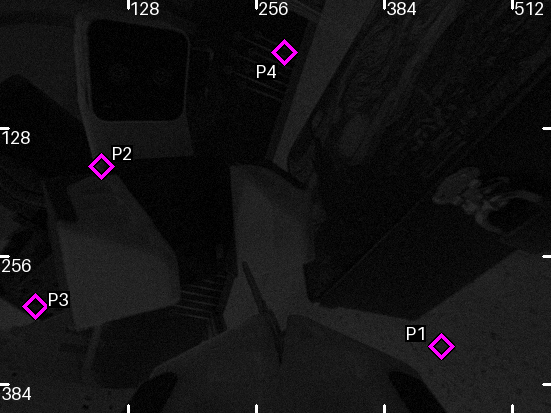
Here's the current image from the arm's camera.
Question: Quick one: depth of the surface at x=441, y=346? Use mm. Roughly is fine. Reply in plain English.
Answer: It's 222 millimeters away.

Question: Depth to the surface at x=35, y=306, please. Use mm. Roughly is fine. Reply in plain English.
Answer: Around 267 millimeters.

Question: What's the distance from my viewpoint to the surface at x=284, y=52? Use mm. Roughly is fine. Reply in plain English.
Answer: I'd say 750 millimeters.

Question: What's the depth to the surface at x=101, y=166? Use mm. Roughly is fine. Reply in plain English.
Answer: Approximately 160 millimeters.

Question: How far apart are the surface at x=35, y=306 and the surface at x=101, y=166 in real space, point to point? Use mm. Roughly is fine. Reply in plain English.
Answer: approx 182 millimeters

